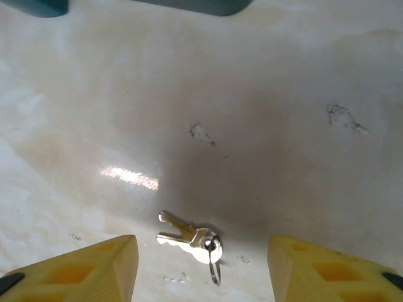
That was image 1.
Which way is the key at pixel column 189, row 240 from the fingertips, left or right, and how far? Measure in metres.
Left by 0.006 m
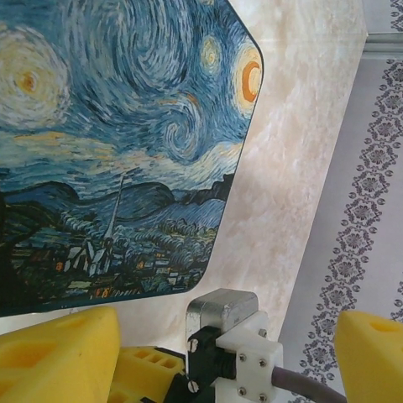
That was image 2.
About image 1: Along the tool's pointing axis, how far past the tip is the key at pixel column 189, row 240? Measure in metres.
0.015 m
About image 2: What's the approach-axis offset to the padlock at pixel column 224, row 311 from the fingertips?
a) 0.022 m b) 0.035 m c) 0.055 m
c
